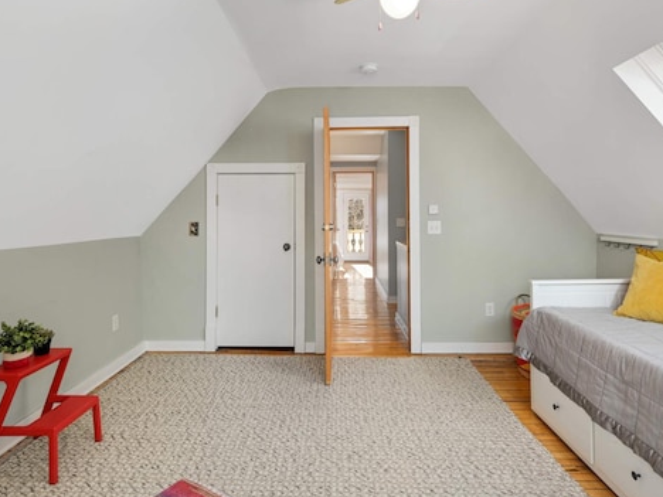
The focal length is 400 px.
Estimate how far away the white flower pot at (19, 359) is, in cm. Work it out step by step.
Opposite edges: (1, 362), (32, 358)
True size ~ 14.1 cm
Size in the image = sqrt((32 - 1)**2 + (362 - 358)**2) = 31 px
Distance from the camera = focal length * true size / size in the image = 400 * 14.1 / 31 = 181.9 cm
